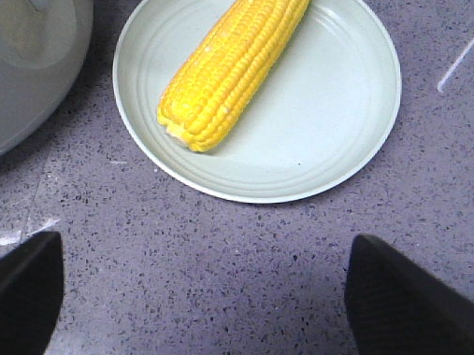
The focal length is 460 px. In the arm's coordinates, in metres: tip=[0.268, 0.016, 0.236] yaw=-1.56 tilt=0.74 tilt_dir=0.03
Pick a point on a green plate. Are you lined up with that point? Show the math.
Green plate: pixel (332, 120)
Spot straight below the gripper: (209, 305)
Error right in the picture ≈ 0.084 m
Error up in the picture ≈ 0.124 m
Picture right, in the arm's axes = (cos(yaw), sin(yaw)) = (cos(-1.56), sin(-1.56)) = (0.011, -1.000)
Picture up, in the arm's axes = (-sin(yaw), cos(yaw)) = (1.000, 0.011)
Move = error right * picture right + error up * picture up = 0.084 * (0.011, -1.000) + 0.124 * (1.000, 0.011) = (0.125, -0.083) m
New position = tip + move = (0.268, 0.016) + (0.125, -0.083) = (0.393, -0.067) m
Distance to move = sqrt(0.125^2 + (-0.083)^2) = 0.150 m
Lined up (within 0.02 m)? 0.150 >= 0.02, so no
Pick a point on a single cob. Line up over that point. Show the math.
Single cob: pixel (238, 49)
Spot straight below the gripper: (209, 305)
Error right in the picture ≈ 0.017 m
Error up in the picture ≈ 0.155 m
Picture right, in the arm's axes = (cos(yaw), sin(yaw)) = (cos(-1.56), sin(-1.56)) = (0.011, -1.000)
Picture up, in the arm's axes = (-sin(yaw), cos(yaw)) = (1.000, 0.011)
Move = error right * picture right + error up * picture up = 0.017 * (0.011, -1.000) + 0.155 * (1.000, 0.011) = (0.155, -0.015) m
New position = tip + move = (0.268, 0.016) + (0.155, -0.015) = (0.423, 0.001) m
Distance to move = sqrt(0.155^2 + (-0.015)^2) = 0.156 m
Lined up before moving (within 0.02 m)? 0.156 >= 0.02, so no
